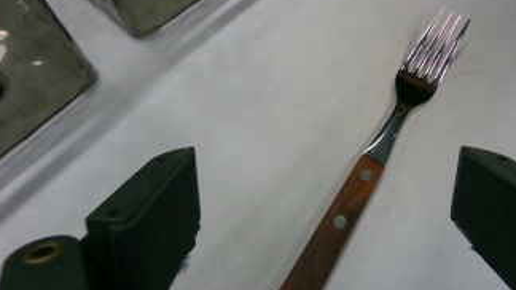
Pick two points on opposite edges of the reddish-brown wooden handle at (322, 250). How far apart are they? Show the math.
Physical span ≈ 1.4 cm
Edges: (309, 242), (336, 259)
Span in the image = √((336 - 309)² + (259 - 242)²) = 32 px
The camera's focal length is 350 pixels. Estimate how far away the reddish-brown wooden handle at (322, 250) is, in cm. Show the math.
Depth = focal length · physical span / span in the image = 350 · 1.4 / 32 = 15.3 cm
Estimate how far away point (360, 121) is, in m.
0.189
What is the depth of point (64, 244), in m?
0.063
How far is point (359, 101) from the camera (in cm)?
19.4
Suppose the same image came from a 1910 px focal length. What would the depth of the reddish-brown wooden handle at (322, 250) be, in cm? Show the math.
Depth = focal length · physical span / span in the image = 1910 · 1.4 / 32 = 83.6 cm
